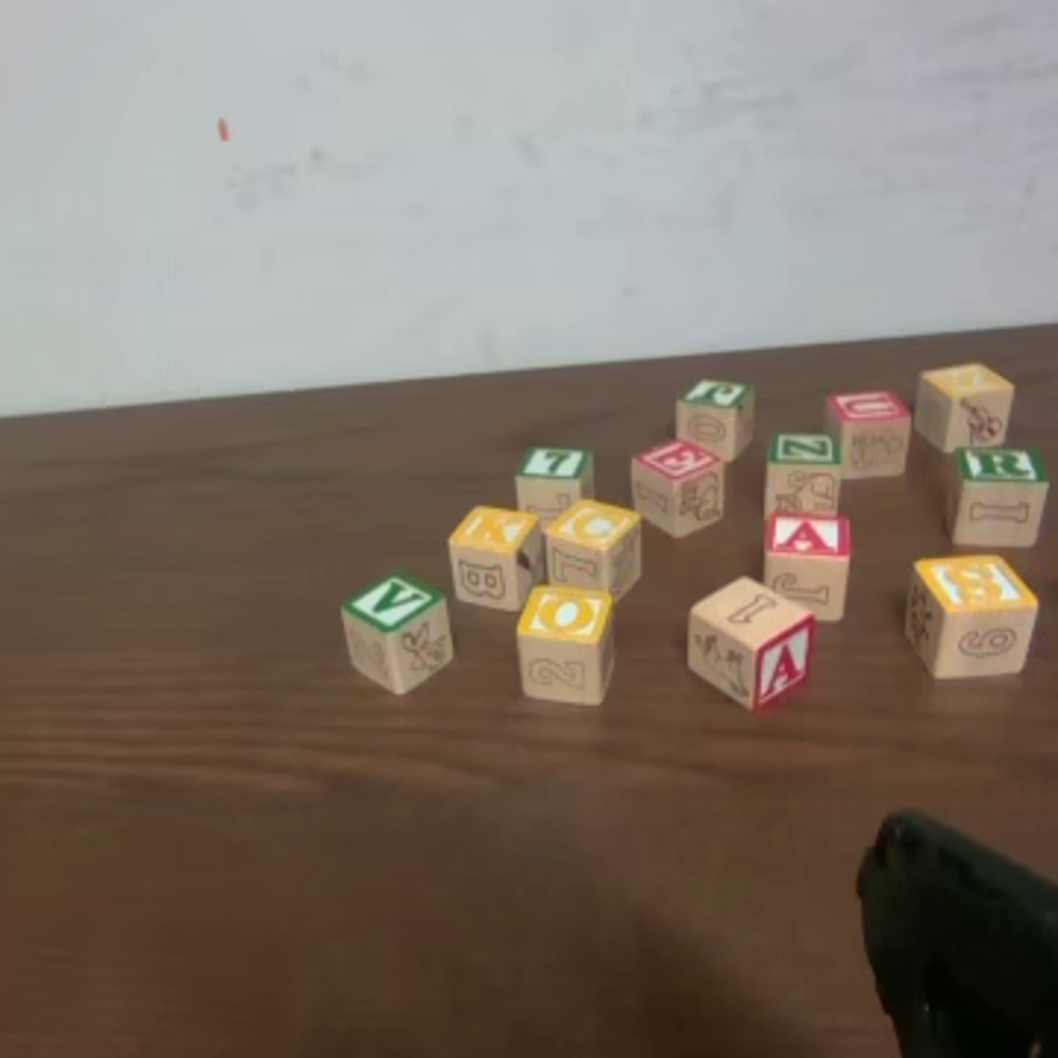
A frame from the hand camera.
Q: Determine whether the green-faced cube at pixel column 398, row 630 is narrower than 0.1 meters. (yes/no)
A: Yes
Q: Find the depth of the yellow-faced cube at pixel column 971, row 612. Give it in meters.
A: ~0.314 meters
